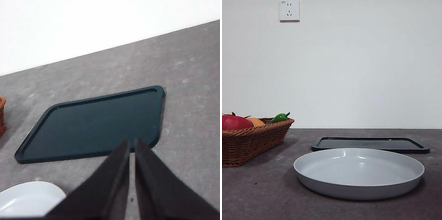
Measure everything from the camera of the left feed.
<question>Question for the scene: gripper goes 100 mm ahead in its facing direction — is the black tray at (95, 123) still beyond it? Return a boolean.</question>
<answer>true</answer>
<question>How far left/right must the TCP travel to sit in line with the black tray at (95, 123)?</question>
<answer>left by 65 mm</answer>
